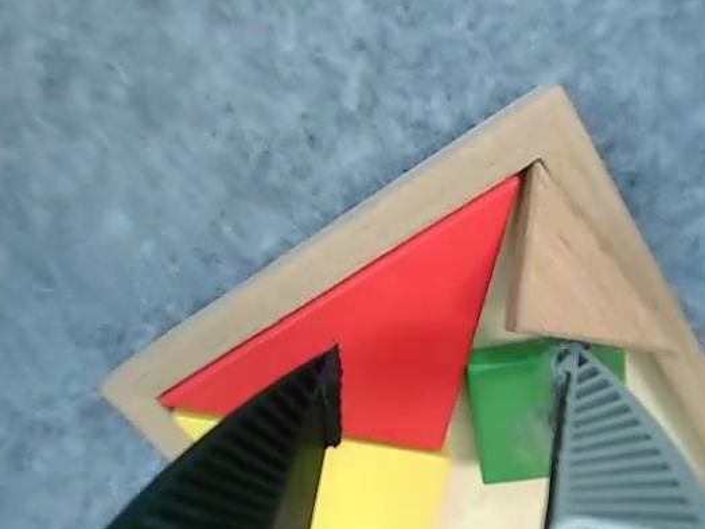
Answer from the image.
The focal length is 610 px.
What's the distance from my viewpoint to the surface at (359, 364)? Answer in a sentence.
The depth is 13.9 cm.
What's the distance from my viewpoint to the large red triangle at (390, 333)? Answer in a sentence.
The depth is 13.5 cm.
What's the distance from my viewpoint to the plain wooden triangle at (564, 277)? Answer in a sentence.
The depth is 12.8 cm.
